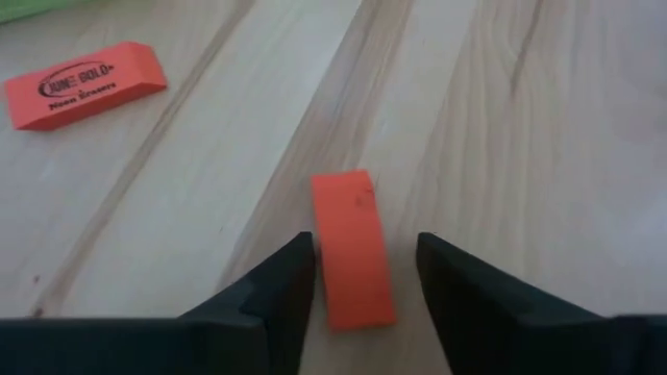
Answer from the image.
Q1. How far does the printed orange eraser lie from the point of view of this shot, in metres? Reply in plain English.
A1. The printed orange eraser appears at a camera distance of 0.11 m.

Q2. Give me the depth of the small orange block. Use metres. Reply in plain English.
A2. The estimated depth of the small orange block from the camera is 0.10 m.

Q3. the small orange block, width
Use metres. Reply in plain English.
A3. To fit around the small orange block, the fingers should spread 0.02 m.

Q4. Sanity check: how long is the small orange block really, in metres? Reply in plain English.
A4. Lengthwise, the small orange block comes in at around 0.04 m.

